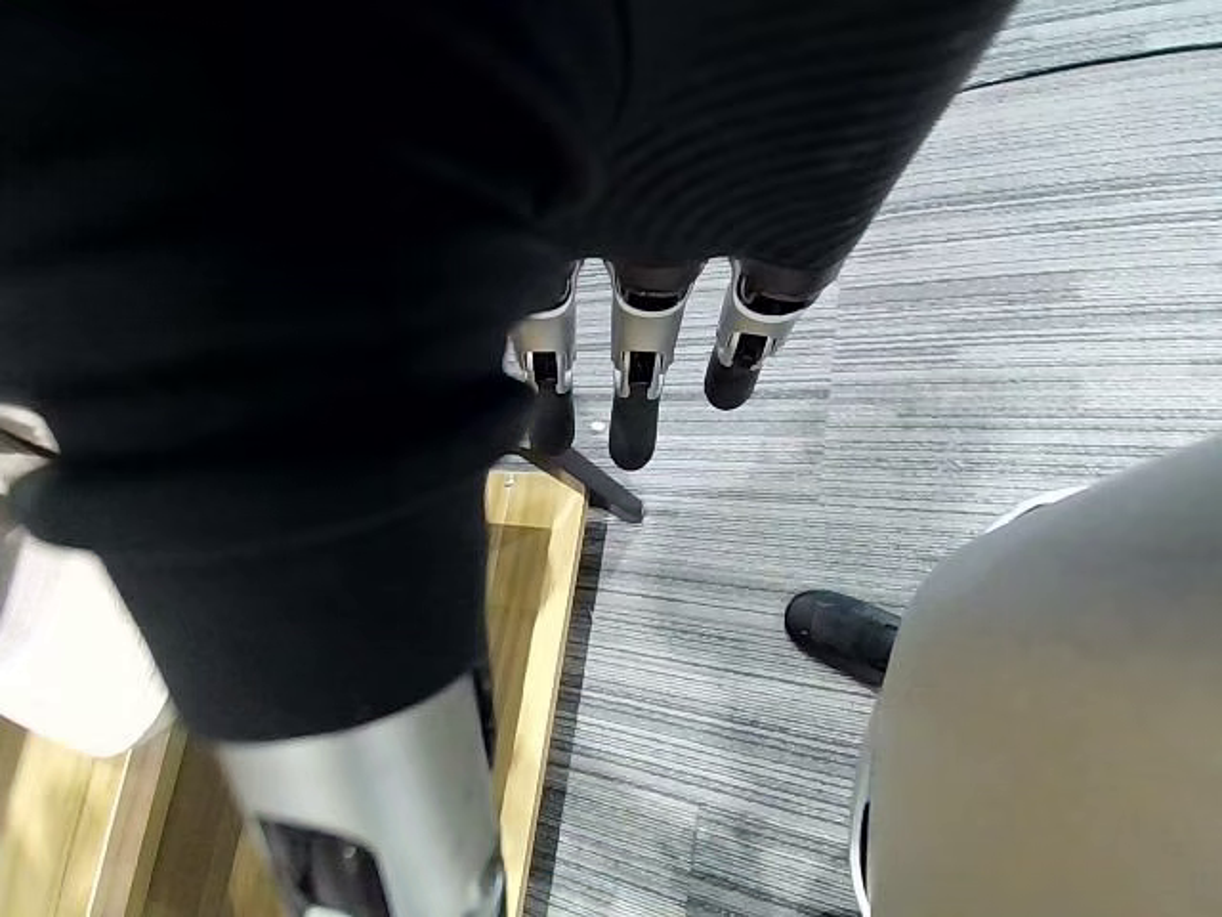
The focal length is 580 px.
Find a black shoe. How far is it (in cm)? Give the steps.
Pixel: (846, 631)
Edges: (826, 662), (853, 599)
Apparent span = sqrt((853 - 826)^2 + (662 - 599)^2) = 69 px
Physical span: about 6.2 cm
Distance = focal length * physical span / apparent span = 580 * 6.2 / 69 = 52.1 cm
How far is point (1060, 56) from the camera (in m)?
0.580
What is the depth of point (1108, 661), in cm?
10.0
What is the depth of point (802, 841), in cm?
49.9
